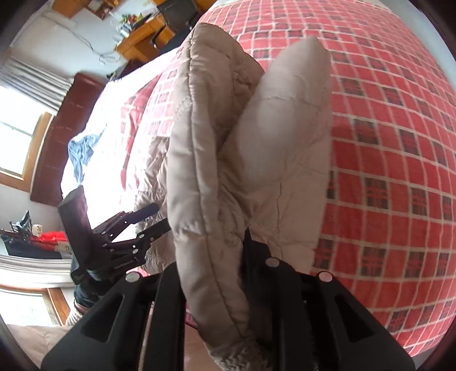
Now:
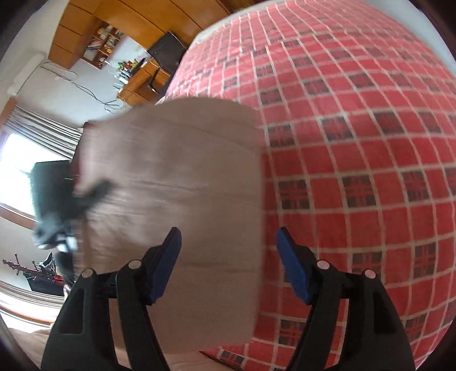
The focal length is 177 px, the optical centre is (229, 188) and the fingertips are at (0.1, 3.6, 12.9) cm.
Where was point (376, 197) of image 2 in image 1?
[389, 202]
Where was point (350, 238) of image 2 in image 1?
[364, 232]
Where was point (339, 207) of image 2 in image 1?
[359, 204]
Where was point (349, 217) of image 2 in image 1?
[366, 215]
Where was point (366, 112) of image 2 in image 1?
[392, 127]
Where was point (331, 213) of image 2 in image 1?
[352, 208]
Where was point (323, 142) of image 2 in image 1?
[352, 141]
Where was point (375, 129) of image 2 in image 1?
[397, 144]
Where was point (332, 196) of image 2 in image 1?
[354, 192]
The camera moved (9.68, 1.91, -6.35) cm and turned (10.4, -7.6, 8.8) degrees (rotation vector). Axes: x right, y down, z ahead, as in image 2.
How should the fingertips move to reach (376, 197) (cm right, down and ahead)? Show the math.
In image 1: (389, 202)
Lens distortion: too large to triangulate
Depth by eye ~ 16.3 cm
Right of the camera ~ 18.3 cm
Down from the camera ~ 1.1 cm
From the fingertips = (right, down, depth) - fingertips = (18.3, 1.1, 16.3) - (0.1, 3.6, 12.9) = (18.2, -2.5, 3.4) cm
Between the fingers? no
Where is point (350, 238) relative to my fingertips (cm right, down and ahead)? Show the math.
In image 1: (364, 232)
Lens distortion: too large to triangulate
Depth by eye ~ 16.9 cm
Right of the camera ~ 14.5 cm
Down from the camera ~ 6.0 cm
From the fingertips = (right, down, depth) - fingertips = (14.5, 6.0, 16.9) - (0.1, 3.6, 12.9) = (14.4, 2.4, 4.0) cm
Between the fingers? no
